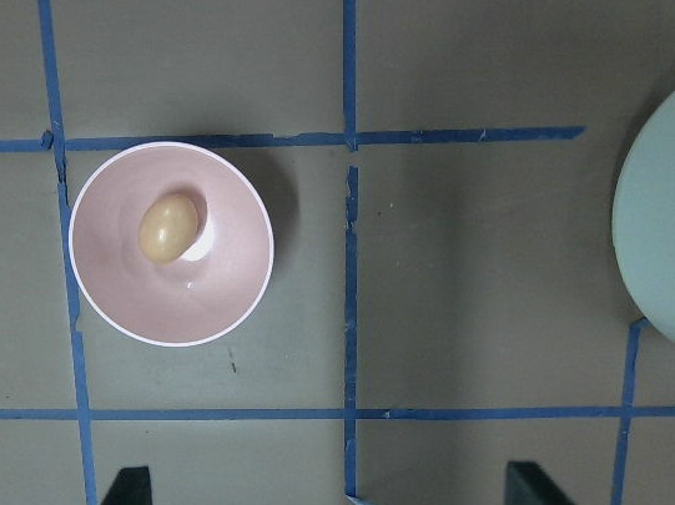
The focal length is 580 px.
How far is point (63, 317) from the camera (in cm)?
50.7
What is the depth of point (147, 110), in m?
0.468
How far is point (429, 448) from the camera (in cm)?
51.8
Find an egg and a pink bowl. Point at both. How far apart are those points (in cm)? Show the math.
Egg: pixel (169, 226), depth ≈ 44.9 cm
Pink bowl: pixel (191, 301), depth ≈ 47.3 cm
Gap in the image plane ≈ 6.1 cm
Depth gap = 47.3 - 44.9 = 2.4 cm
Straight-line distance = √(gap in the image plane² + depth gap²) = √(6.1² + 2.4²) = 6.6 cm
